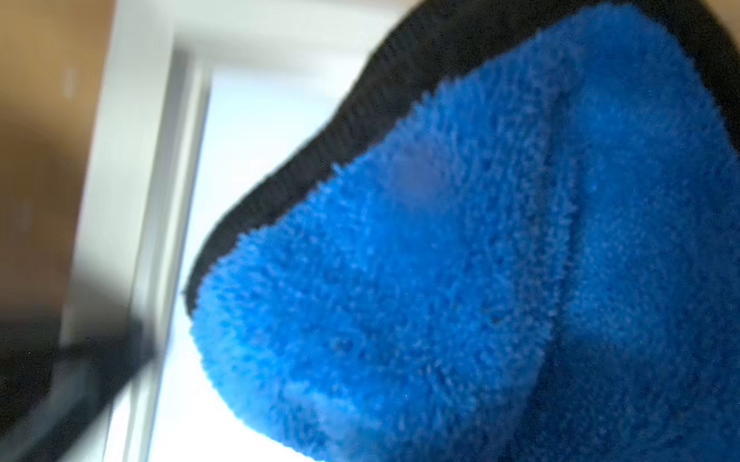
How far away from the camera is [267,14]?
5.27 inches

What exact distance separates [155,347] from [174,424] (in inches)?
0.97

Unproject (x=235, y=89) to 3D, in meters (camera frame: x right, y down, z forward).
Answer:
(-0.043, -0.042, 0.133)

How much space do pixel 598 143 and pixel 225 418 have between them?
0.429 feet

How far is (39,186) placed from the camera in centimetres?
14.8

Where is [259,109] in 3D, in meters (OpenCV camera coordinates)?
(-0.034, -0.036, 0.131)

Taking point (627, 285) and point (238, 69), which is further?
point (238, 69)

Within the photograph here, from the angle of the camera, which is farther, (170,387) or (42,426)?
(170,387)

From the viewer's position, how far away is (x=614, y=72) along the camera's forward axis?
2.98 inches

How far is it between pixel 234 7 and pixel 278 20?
0.02 meters

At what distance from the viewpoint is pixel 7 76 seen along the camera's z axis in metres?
0.15

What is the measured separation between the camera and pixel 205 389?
0.13 meters

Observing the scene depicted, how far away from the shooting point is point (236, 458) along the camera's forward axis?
0.411 ft

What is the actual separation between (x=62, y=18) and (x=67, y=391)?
12.0 cm

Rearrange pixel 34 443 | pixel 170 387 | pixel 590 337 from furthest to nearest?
pixel 170 387
pixel 34 443
pixel 590 337

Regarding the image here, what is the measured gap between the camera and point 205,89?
13.6 cm

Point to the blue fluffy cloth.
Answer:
[546, 276]

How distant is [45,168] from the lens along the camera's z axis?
14.8cm
